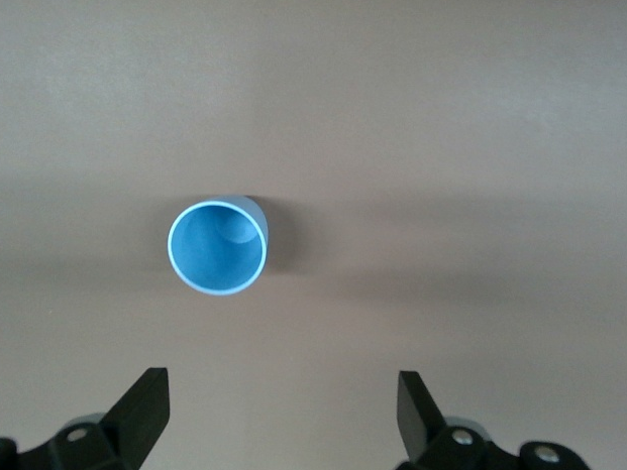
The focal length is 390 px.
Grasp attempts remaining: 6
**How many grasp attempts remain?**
6 grasp attempts

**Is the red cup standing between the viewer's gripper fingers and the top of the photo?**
The cup there is blue, not red.

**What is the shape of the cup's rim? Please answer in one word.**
Round

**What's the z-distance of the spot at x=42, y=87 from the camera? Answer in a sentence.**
The camera is separated from the spot at x=42, y=87 by 377 mm.

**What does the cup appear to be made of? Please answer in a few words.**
It appears to be plastic.

